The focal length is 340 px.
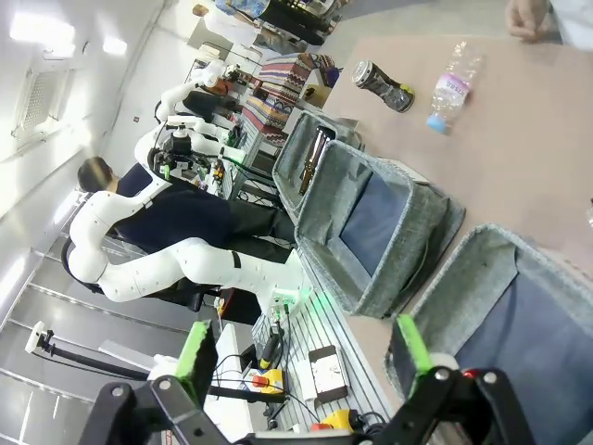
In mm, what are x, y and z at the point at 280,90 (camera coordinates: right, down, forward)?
(-106, -872, 1995)

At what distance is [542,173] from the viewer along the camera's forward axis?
342 mm

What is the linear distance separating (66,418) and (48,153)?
313.5 cm

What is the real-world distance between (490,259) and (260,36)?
12.174 ft

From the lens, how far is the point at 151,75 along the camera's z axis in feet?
14.825

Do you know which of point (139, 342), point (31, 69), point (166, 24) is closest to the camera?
point (31, 69)

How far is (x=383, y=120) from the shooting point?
2.311ft

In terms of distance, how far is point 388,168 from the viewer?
17.97 inches

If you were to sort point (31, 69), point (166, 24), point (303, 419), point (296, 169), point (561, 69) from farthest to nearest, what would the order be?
point (166, 24), point (31, 69), point (296, 169), point (303, 419), point (561, 69)

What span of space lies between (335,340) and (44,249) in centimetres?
457.5

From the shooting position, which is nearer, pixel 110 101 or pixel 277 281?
pixel 277 281

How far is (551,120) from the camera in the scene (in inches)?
13.32

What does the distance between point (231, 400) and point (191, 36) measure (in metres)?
4.928

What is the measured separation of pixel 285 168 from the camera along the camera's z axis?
99.4cm

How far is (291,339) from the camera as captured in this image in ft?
3.361

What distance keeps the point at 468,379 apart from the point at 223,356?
124.2 cm

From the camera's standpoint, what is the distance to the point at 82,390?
108.56 inches

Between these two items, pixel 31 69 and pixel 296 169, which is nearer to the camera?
pixel 296 169

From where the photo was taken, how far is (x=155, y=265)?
37.92 inches

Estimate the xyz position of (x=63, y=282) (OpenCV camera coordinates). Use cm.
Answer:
(-297.7, 67.8, 352.7)

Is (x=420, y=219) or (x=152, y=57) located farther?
(x=152, y=57)

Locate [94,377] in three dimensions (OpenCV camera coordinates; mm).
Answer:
(-2211, 1618, 2942)

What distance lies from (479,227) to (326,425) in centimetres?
54.8
